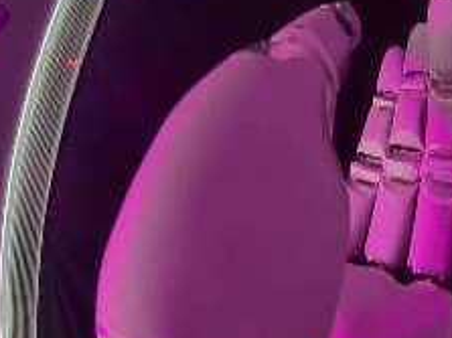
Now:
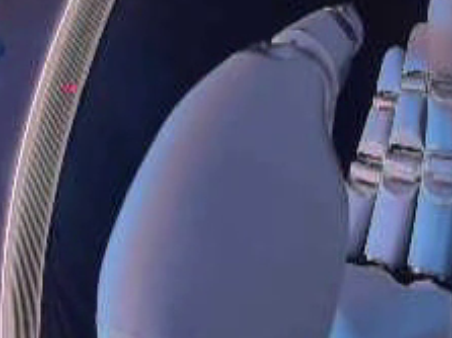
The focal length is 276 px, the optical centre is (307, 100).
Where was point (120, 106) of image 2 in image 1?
[119, 81]
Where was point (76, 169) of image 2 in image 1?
[74, 144]
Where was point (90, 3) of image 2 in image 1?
out of view
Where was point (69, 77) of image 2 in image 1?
[69, 53]
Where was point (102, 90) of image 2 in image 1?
[101, 65]
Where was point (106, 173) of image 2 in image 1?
[105, 148]
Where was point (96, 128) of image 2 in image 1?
[95, 104]
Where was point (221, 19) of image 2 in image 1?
out of view
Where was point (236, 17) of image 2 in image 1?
out of view
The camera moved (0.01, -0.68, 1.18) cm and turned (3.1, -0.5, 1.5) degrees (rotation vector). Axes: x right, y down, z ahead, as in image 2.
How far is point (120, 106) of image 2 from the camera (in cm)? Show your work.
Same point in image 1: (119, 81)
Lens distortion: too large to triangulate
Depth by eye ≈ 98.2 cm
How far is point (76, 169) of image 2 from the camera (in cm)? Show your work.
Same point in image 1: (74, 144)
Lens distortion: too large to triangulate
Depth by eye ≈ 100.3 cm
